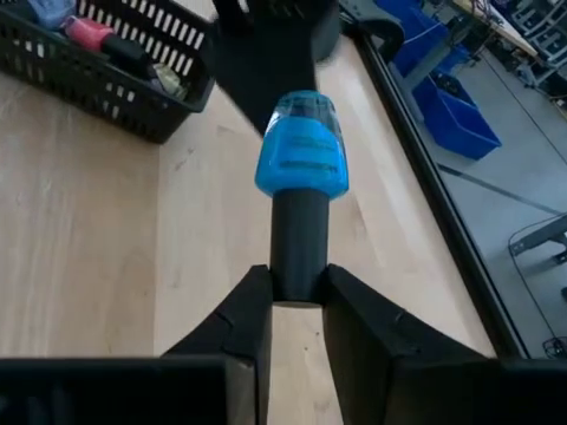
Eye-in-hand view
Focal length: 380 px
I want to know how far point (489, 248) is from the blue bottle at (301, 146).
2.65 metres
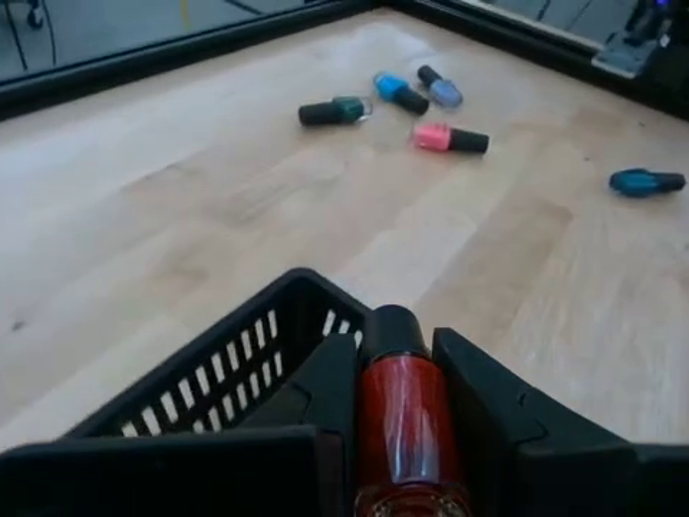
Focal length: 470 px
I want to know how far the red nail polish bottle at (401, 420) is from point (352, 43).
0.52 metres
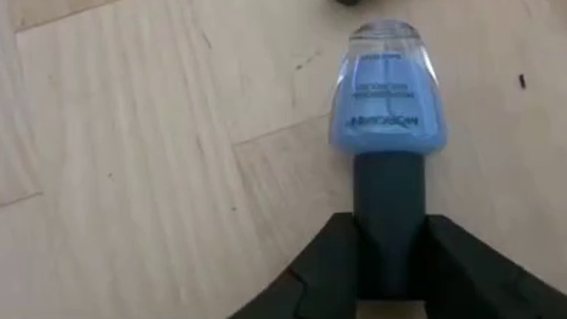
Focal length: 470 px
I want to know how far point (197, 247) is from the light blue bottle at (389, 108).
0.05 metres
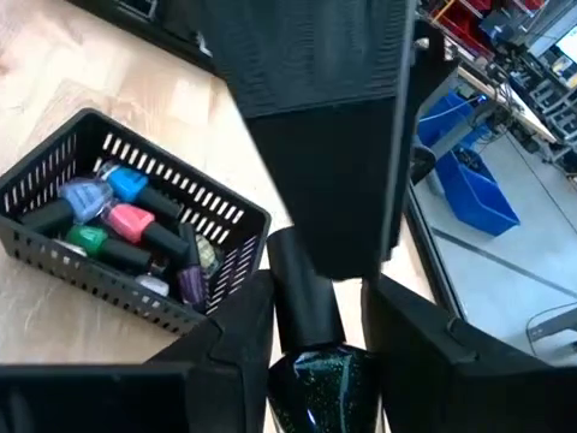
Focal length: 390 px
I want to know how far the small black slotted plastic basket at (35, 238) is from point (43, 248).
0.01 metres
